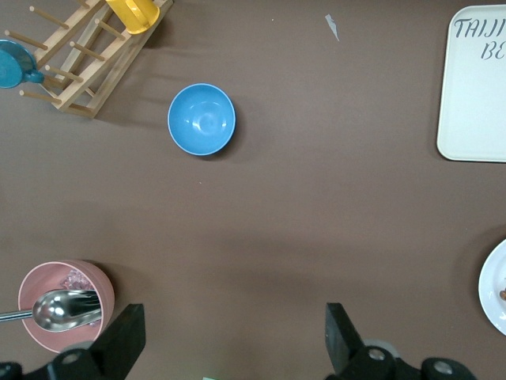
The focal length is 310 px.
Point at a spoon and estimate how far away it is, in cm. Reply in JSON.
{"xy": [60, 310], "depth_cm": 65.4}
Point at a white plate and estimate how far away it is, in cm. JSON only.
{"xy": [492, 276], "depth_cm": 55.1}
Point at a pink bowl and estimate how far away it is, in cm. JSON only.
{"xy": [44, 279], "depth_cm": 67.8}
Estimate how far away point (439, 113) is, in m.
0.556
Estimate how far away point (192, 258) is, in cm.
66.4
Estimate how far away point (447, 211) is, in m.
0.569
